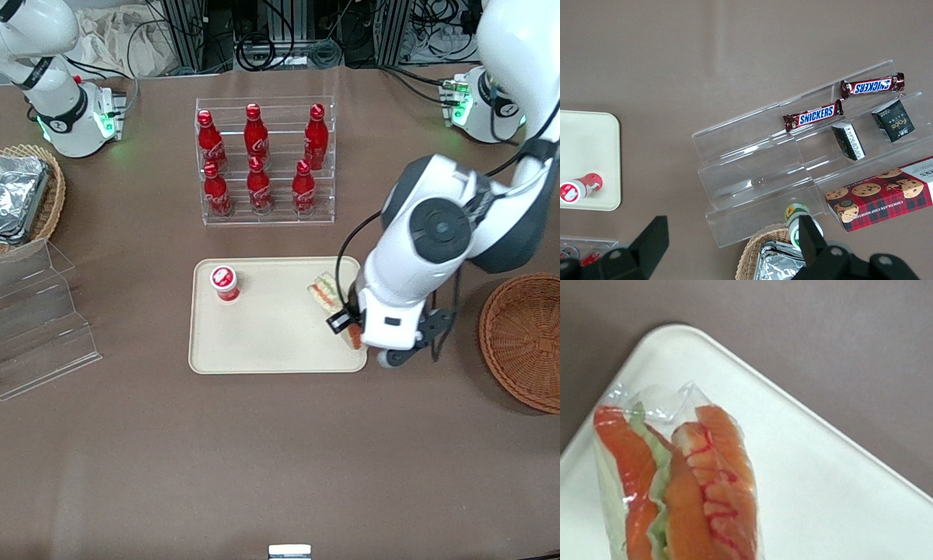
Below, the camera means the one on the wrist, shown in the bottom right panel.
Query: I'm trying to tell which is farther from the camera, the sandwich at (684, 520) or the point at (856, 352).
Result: My answer is the point at (856, 352).
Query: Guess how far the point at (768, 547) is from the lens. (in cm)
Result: 41.6 centimetres from the camera.
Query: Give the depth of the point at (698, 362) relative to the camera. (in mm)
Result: About 364 millimetres.
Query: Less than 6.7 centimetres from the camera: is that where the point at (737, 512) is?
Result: no
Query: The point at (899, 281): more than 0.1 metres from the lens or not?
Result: yes
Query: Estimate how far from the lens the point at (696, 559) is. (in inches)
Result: About 5.4 inches.
